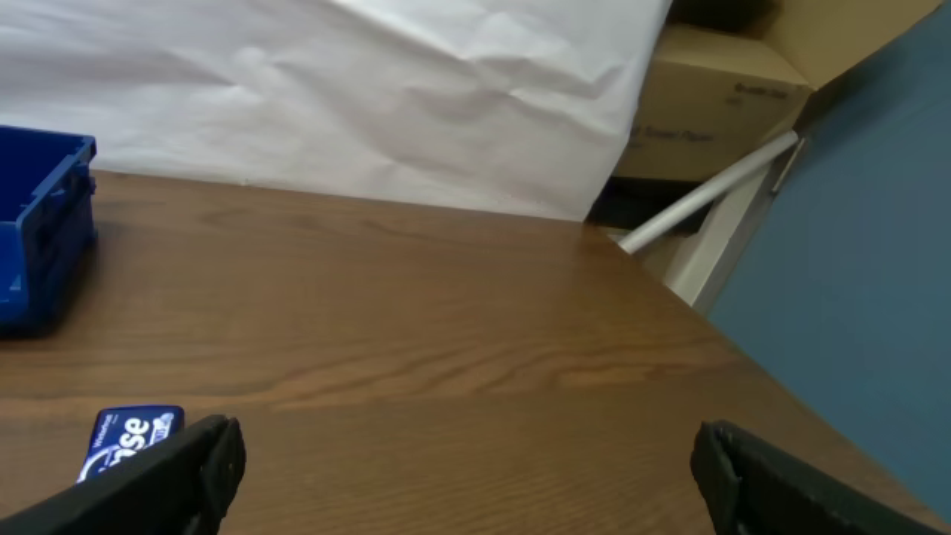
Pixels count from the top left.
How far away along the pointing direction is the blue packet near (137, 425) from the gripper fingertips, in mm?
Counting only the direction the gripper points, the blue packet near (137, 425) is ahead of the jaw tips by 105 millimetres.
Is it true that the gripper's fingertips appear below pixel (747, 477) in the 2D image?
No.
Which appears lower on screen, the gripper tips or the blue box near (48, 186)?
The gripper tips are lower in the frame.
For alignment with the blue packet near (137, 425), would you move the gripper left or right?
The side of the gripper that the blue packet near (137, 425) is on is the left.
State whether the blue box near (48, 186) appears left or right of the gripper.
From the hand's current position, the blue box near (48, 186) is to the left.
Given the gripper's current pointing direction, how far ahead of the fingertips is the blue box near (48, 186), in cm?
Looking down the gripper's axis, the fingertips are behind the blue box near (48, 186) by 21.7 centimetres.
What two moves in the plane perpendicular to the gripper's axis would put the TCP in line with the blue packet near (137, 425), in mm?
To line the gripper up with the blue packet near (137, 425) in its own frame, it should move 175 millimetres to the left and 114 millimetres down.
